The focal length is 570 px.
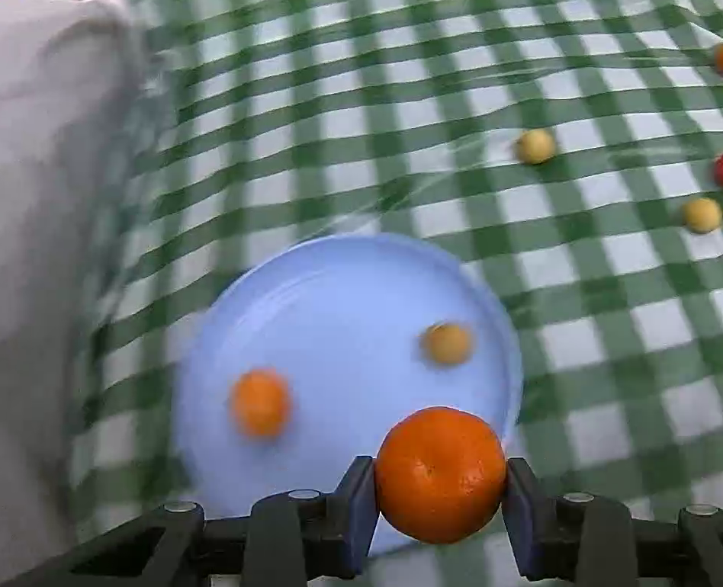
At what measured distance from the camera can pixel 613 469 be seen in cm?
27.6

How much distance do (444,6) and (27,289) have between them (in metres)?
0.444

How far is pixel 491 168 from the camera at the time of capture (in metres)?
0.404

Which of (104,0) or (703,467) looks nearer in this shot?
(703,467)

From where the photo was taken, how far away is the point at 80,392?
34.6 centimetres

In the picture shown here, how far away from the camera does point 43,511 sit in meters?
0.281

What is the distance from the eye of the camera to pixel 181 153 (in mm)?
473

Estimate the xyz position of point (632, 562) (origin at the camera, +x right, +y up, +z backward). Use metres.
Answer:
(0.039, -0.039, -0.069)

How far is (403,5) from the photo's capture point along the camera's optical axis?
51.7 cm

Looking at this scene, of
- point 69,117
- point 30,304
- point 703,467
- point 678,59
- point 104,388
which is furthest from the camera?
point 678,59

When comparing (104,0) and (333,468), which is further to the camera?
(104,0)

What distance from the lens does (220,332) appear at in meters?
0.347

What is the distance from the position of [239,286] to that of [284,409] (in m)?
0.088

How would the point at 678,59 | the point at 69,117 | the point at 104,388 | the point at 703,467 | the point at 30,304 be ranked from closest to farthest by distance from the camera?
1. the point at 703,467
2. the point at 30,304
3. the point at 104,388
4. the point at 69,117
5. the point at 678,59

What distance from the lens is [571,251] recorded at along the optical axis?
0.353 meters

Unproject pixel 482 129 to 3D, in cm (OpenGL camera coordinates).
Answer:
(9.1, 12.9, -42.2)

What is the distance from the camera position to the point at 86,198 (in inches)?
15.73

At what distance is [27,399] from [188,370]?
0.355 ft

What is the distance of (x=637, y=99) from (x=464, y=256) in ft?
0.700

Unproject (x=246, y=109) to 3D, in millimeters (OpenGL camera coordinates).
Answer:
(-105, 164, -483)

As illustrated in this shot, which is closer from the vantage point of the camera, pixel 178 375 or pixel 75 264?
pixel 178 375

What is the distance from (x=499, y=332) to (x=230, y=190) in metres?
0.234

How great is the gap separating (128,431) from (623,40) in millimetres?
517
